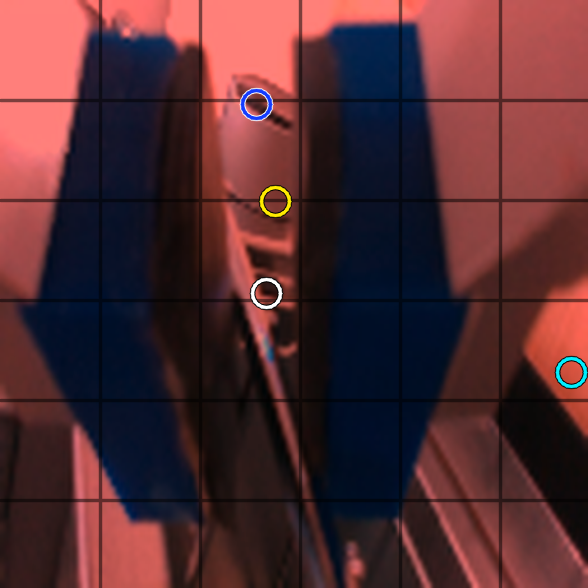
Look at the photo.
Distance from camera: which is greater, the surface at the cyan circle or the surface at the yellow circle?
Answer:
The surface at the yellow circle is further.
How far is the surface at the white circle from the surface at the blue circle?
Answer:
4.3 cm
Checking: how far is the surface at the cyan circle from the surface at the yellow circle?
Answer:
Around 8.7 cm, point to point.
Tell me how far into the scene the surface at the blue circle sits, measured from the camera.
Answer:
Roughly 16.9 cm from the viewpoint.
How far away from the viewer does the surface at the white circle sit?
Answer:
16.0 cm, roughly.
